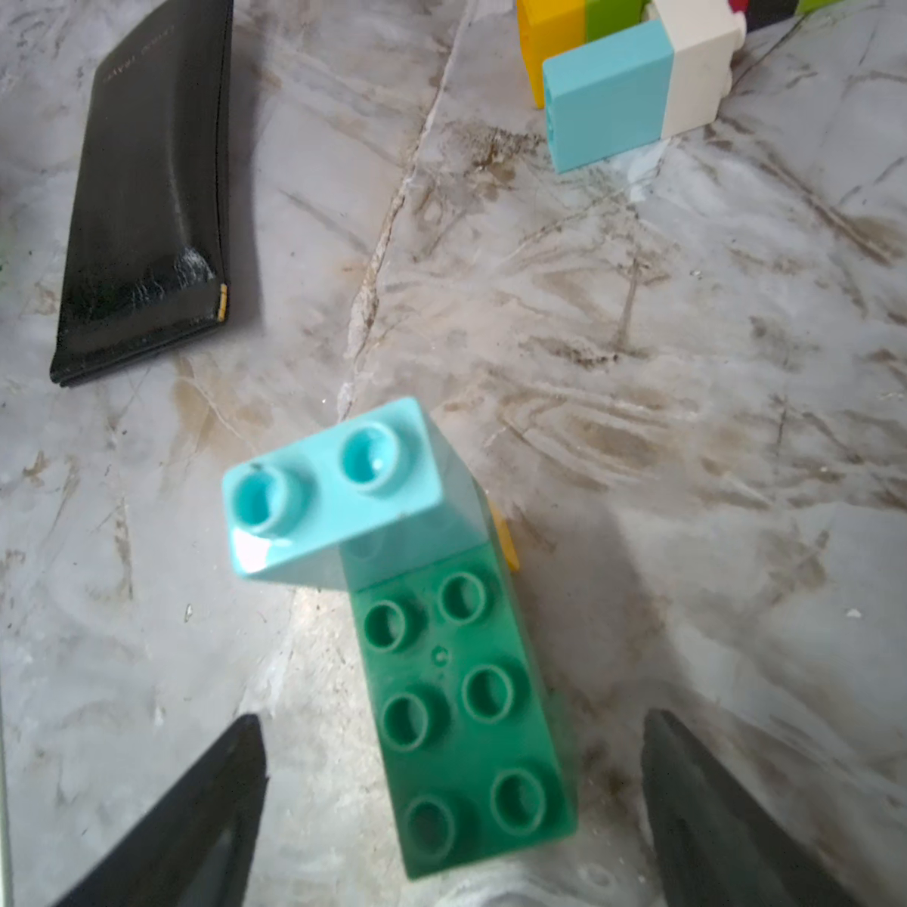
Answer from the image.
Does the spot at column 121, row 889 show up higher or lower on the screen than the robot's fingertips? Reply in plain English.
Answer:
In the photo, the spot at column 121, row 889 appears lower than the robot's fingertips.
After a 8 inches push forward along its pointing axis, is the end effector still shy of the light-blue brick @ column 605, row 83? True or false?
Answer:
false
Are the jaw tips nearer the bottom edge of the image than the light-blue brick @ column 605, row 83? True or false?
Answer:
True.
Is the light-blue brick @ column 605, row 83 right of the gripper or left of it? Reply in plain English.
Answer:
In the photo, the light-blue brick @ column 605, row 83 is found to the right of the gripper.
